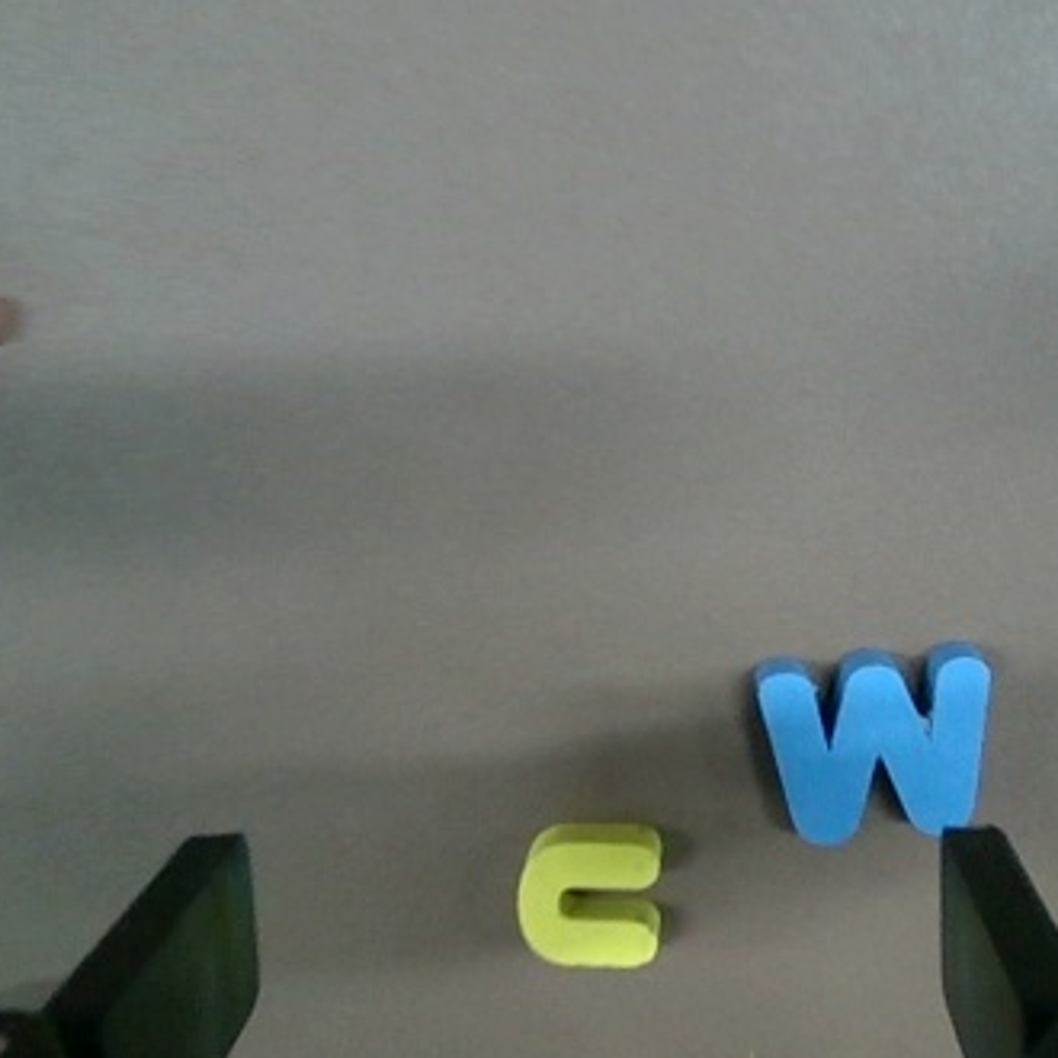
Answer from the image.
Q: Estimate the camera's range to the tiny yellow foam letter. A rough figure will do.
A: Around 9 in
Q: What's the tiny yellow foam letter's width? A rough figure will do.
A: Around 1 in
